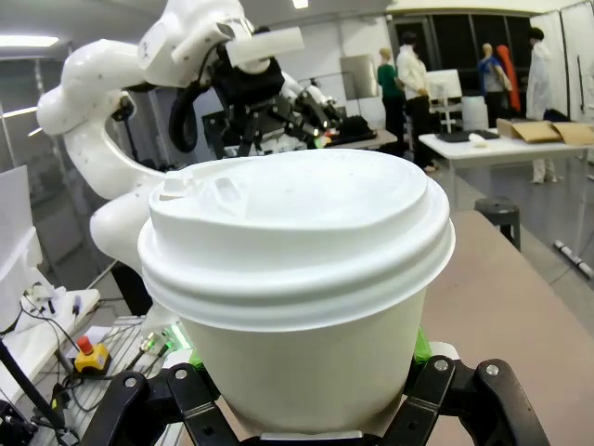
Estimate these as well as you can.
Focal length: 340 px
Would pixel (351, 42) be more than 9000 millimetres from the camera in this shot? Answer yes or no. No
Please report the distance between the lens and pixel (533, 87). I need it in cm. 260.8 centimetres
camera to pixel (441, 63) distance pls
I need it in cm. 545.5 centimetres
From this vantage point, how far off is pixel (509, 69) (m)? 4.297 metres
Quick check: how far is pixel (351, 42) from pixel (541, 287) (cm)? 623.9 centimetres
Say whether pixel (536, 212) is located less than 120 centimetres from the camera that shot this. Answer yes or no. No
